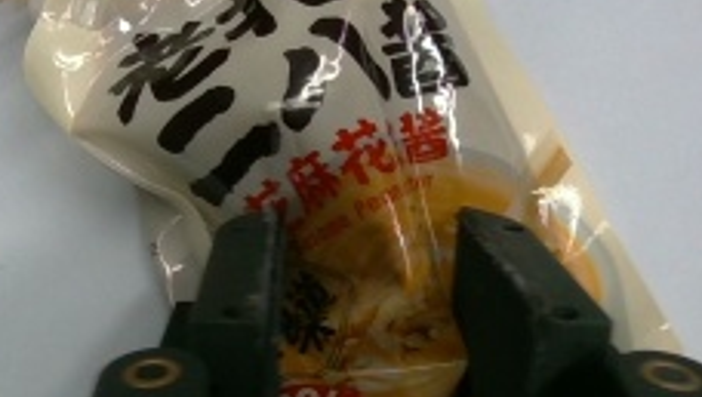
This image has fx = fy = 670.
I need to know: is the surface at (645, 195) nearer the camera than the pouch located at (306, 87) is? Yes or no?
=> No
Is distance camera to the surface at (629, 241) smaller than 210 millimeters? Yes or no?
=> Yes
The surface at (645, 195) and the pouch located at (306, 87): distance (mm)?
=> I'd say 70 millimeters.
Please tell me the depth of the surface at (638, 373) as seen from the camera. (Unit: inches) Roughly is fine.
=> Maybe 3 inches.
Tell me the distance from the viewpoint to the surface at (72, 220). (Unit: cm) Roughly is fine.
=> Maybe 12 centimeters.
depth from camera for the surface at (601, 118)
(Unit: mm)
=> Close to 130 millimeters.
